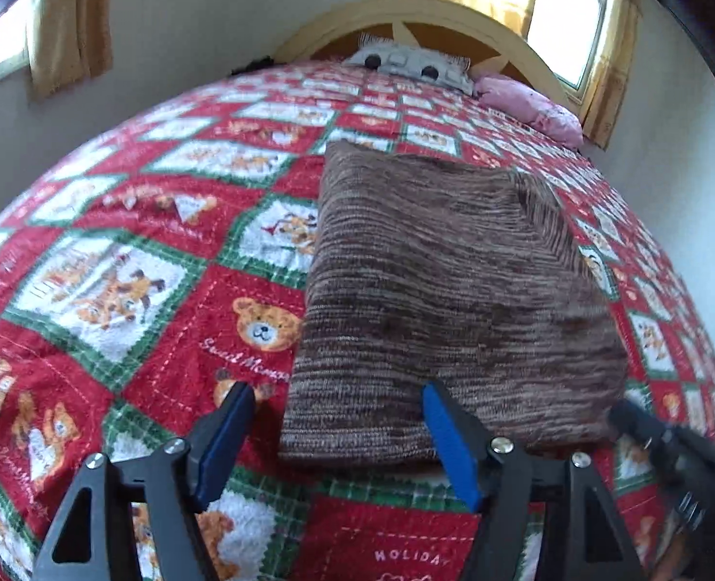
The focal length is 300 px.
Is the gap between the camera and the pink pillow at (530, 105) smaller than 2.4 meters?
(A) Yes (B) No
(A)
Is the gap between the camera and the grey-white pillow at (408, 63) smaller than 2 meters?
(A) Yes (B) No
(A)
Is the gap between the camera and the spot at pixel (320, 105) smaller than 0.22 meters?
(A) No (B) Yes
(A)
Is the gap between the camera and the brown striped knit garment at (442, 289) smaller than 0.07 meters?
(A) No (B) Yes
(A)
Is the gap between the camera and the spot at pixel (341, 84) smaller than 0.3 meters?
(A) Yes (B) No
(B)
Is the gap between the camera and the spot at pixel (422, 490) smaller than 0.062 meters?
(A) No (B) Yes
(A)
